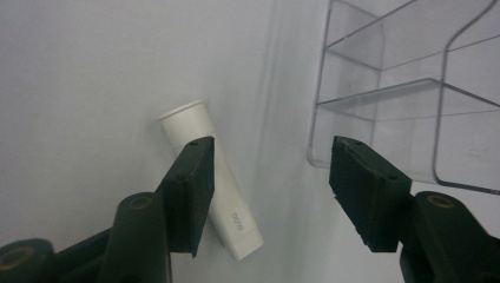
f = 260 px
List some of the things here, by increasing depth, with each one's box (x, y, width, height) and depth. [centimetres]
clear plastic organizer: [308, 0, 192, 195], 11.0 cm
white cylindrical tube: [159, 100, 104, 161], 13.6 cm

